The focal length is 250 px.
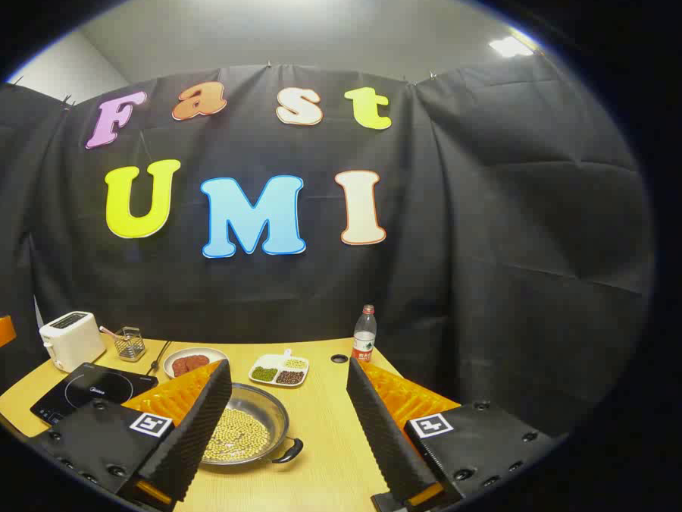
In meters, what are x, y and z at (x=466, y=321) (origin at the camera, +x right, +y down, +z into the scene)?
(0.480, 0.263, 0.794)

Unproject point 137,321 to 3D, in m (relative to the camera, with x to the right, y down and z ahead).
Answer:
(-0.744, 0.281, 0.638)

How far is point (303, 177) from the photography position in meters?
0.79

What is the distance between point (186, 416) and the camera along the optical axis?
5.7cm

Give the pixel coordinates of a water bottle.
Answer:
[364, 334]

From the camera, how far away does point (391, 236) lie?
90.5 centimetres

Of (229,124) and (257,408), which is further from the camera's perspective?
(229,124)

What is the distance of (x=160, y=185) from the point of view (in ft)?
2.05

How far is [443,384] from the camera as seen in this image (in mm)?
835

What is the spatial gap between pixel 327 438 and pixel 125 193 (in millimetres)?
1028

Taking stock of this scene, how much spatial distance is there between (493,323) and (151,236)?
123.2 centimetres

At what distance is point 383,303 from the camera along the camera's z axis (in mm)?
915

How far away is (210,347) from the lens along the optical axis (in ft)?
2.32

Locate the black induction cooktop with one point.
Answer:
(89, 391)

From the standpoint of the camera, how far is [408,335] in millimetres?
931

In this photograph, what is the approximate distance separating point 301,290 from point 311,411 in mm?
470

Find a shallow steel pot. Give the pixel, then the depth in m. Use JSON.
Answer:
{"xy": [248, 431], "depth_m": 0.351}

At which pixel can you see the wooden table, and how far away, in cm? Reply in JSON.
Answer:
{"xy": [329, 438], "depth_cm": 36.1}

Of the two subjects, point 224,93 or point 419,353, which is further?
point 419,353

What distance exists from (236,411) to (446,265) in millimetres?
908

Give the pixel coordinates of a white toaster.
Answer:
(70, 340)

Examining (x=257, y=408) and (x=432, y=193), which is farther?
(x=432, y=193)

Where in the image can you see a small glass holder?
[131,343]
